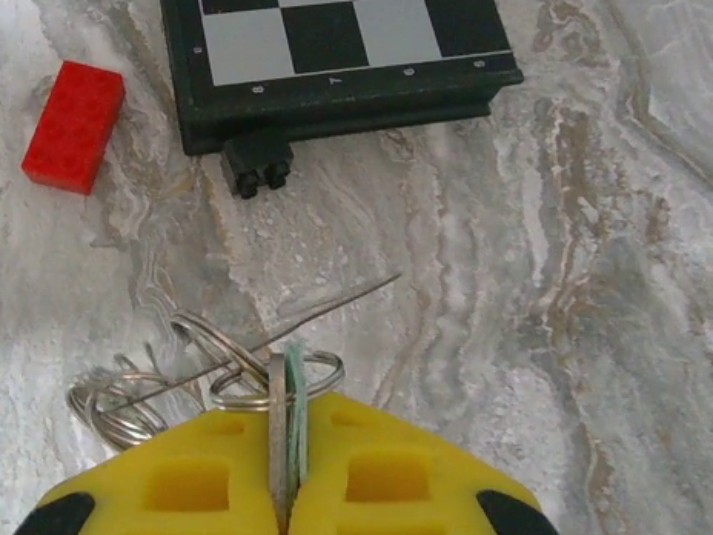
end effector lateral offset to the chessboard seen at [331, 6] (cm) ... right 2.8
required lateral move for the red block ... left
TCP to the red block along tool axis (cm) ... 20.9
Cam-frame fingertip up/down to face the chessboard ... up
